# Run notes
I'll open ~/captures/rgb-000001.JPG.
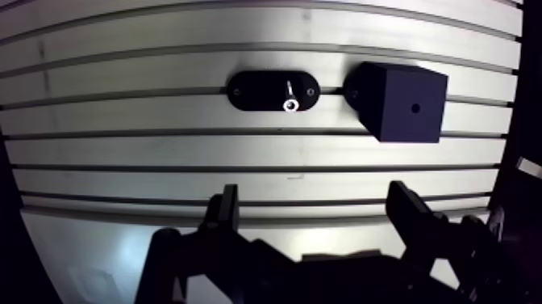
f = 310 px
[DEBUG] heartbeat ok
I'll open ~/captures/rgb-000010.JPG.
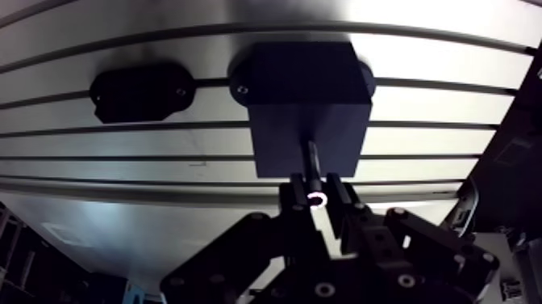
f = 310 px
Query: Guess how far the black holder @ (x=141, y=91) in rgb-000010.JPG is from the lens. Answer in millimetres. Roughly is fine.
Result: ~245 millimetres
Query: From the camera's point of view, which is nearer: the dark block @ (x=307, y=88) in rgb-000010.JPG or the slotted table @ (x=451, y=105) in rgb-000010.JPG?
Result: the dark block
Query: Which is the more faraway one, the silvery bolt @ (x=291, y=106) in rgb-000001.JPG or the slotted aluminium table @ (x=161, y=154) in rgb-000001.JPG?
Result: the slotted aluminium table
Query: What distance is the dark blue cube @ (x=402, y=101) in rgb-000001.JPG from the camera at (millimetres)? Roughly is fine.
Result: ~282 millimetres
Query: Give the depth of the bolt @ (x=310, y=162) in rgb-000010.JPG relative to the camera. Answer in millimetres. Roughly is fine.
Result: ~188 millimetres
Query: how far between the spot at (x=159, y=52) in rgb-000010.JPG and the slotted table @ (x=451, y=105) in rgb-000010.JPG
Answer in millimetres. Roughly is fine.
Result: ~267 millimetres
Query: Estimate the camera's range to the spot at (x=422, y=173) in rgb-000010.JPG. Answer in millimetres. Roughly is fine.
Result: ~334 millimetres
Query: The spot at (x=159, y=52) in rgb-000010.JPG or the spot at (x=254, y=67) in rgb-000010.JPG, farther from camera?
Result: the spot at (x=159, y=52) in rgb-000010.JPG
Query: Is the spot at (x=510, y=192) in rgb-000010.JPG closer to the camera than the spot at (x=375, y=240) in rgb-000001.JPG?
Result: no
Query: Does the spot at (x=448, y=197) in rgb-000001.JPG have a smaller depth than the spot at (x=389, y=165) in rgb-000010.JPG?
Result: no
